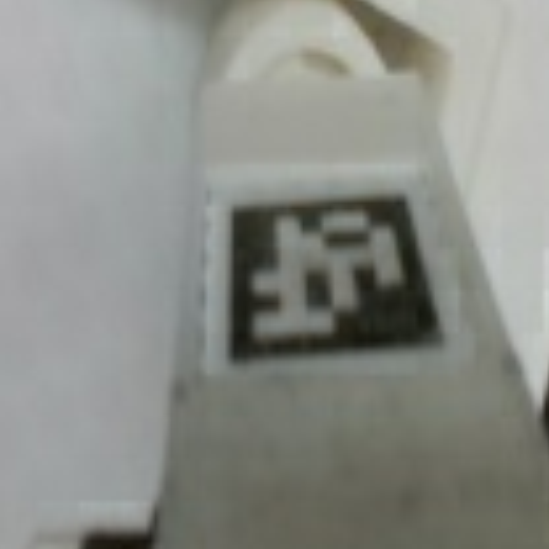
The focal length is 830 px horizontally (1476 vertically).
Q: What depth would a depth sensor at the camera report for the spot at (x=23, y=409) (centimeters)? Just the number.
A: 16.4
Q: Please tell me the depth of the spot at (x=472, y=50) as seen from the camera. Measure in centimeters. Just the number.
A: 13.1
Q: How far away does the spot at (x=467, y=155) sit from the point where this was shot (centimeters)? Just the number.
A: 13.5
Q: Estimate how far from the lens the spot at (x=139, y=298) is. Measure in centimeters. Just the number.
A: 16.3
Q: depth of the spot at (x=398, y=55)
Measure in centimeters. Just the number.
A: 14.0
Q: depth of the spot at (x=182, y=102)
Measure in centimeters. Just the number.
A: 15.7
